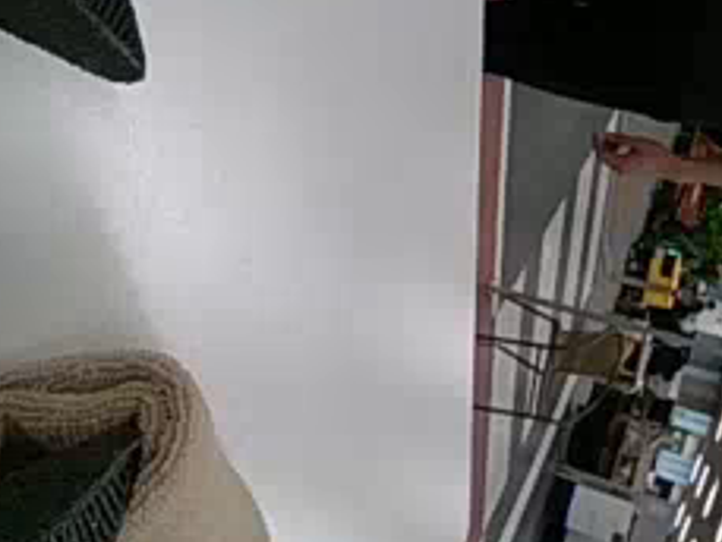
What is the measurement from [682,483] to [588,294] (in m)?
2.809

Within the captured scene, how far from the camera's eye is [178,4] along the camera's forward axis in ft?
0.739

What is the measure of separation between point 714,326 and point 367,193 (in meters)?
8.492

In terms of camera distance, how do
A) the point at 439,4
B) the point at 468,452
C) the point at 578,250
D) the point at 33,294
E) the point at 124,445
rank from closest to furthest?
the point at 124,445 → the point at 33,294 → the point at 439,4 → the point at 468,452 → the point at 578,250

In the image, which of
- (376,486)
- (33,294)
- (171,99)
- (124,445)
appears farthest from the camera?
(376,486)

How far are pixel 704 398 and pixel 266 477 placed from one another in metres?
8.220

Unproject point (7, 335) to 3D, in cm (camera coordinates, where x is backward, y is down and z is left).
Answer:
(-20.3, 1.8, 10.0)

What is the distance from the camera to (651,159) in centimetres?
112.8

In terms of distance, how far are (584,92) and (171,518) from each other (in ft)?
3.732

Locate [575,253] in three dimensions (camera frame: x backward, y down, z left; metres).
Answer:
(-5.381, -0.140, -1.732)

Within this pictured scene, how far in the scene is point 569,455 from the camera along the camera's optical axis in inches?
301.20

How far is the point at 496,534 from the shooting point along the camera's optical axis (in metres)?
5.354

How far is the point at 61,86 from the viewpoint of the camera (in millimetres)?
197

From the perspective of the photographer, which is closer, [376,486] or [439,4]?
[439,4]

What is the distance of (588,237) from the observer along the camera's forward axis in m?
5.712

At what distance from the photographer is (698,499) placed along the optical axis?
7318 mm

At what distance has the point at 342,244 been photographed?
0.365 metres

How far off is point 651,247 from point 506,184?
4768 mm

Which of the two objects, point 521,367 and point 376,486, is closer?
point 376,486

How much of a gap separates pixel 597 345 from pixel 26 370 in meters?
3.659

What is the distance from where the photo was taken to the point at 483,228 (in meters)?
3.244

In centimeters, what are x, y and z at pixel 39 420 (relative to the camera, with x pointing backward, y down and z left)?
(-19.9, 4.2, 8.9)
